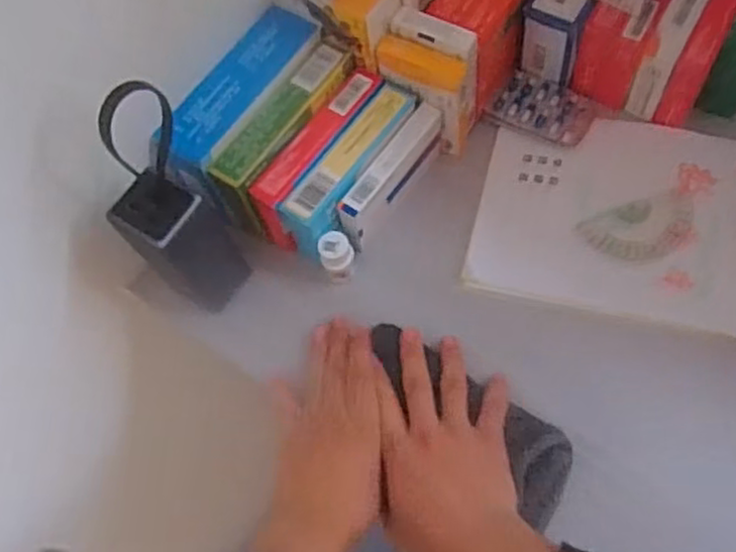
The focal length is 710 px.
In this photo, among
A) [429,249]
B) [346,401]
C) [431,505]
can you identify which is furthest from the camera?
[429,249]

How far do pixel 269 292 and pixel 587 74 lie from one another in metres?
0.33

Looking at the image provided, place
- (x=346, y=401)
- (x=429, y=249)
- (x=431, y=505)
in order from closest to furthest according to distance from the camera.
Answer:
1. (x=431, y=505)
2. (x=346, y=401)
3. (x=429, y=249)

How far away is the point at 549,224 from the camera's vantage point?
1.914 feet

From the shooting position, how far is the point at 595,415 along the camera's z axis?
0.54m

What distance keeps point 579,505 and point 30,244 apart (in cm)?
45.3

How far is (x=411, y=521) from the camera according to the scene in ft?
1.55

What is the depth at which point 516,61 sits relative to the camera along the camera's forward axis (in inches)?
24.61

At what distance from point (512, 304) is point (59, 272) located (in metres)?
0.35

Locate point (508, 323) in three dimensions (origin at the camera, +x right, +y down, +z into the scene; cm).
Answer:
(11.2, 3.8, 55.9)

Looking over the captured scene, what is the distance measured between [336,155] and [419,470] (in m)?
0.24

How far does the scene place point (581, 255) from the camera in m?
0.57

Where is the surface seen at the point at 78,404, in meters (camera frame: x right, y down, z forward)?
(-0.247, 0.110, 0.624)

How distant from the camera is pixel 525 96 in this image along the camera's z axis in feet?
2.03

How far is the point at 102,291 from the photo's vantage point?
579mm

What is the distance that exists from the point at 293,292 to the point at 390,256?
0.285 feet

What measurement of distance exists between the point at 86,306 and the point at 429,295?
0.27 m

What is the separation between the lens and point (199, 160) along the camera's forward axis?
1.727 feet

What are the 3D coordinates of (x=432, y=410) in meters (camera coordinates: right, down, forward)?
(0.047, 0.098, 0.510)

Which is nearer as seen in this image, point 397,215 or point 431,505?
point 431,505

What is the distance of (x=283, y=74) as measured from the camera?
21.61 inches

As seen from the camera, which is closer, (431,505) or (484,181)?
(431,505)
